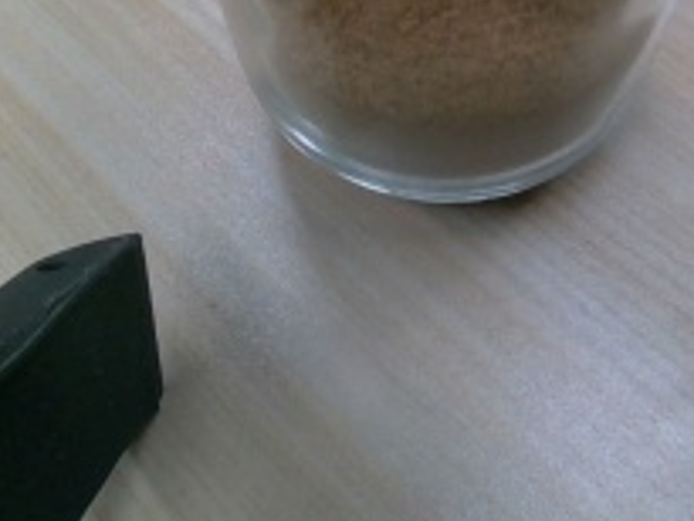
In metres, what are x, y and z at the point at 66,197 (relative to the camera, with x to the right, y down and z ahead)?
(-0.056, -0.013, 0.157)

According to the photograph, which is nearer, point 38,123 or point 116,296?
point 116,296

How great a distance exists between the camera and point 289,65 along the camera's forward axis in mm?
123

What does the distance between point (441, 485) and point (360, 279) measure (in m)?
0.04

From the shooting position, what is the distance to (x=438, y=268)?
142 millimetres

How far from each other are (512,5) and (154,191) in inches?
3.43

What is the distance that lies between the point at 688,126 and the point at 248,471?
4.38 inches

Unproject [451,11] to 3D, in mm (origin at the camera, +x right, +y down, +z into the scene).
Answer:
(15, -34, 99)

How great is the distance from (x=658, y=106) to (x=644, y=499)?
82mm

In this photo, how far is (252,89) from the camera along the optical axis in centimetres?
16.3

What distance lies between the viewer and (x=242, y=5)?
11.9 centimetres

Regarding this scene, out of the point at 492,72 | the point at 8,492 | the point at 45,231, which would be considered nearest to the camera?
the point at 8,492

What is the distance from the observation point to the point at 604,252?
13.9cm

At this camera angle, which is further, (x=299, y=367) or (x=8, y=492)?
(x=299, y=367)

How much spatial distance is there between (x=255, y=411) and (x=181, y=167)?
0.178 feet

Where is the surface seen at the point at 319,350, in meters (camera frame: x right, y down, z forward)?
(-0.004, 0.016, 0.138)

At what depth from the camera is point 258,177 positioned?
0.15 metres

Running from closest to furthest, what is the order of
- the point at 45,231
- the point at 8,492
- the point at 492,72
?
1. the point at 8,492
2. the point at 492,72
3. the point at 45,231

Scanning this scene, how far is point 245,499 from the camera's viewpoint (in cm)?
12.9

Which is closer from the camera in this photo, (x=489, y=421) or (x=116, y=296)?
(x=116, y=296)

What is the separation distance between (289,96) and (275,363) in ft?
0.16

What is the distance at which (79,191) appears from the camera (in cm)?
15.7

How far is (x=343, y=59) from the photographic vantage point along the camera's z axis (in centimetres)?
11.3
